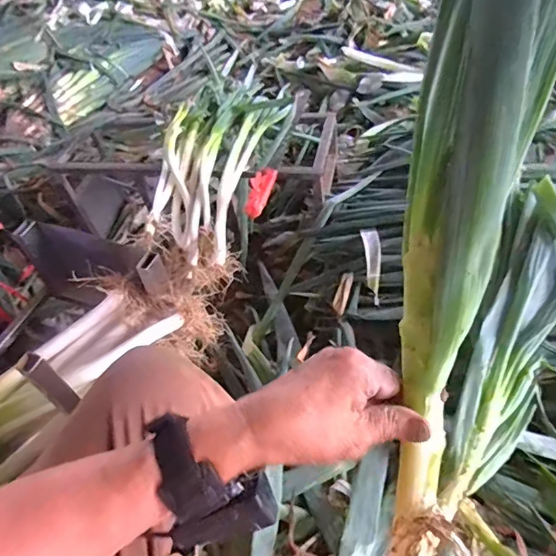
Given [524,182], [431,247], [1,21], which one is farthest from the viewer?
[1,21]

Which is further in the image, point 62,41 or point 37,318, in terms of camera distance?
point 62,41

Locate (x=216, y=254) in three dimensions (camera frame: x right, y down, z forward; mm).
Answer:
(-109, -42, 838)

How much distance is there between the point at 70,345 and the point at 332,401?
0.661 metres

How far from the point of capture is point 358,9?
174.4 centimetres

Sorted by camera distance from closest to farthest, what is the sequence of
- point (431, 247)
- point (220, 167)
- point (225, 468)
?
point (225, 468), point (431, 247), point (220, 167)

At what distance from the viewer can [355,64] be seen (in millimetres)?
1550

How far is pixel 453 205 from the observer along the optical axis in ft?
1.009

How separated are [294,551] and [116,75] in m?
1.714

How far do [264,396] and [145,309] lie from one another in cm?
56.0

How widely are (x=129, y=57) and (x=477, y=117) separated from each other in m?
1.848

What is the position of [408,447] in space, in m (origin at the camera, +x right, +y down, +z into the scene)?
(0.089, 0.116, 0.321)

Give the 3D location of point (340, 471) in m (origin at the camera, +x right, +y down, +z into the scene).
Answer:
(0.085, 0.264, 0.638)

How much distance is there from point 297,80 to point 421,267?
5.177ft

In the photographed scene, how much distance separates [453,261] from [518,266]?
52.2cm

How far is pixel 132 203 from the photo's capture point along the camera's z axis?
4.380 ft

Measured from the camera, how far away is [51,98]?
5.460 feet

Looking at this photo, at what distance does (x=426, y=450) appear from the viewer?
1.043 feet

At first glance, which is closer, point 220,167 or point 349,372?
point 349,372

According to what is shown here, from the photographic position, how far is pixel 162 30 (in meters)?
1.870

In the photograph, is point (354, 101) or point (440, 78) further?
point (354, 101)

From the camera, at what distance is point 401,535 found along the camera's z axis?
312 millimetres

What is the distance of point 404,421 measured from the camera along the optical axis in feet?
1.008
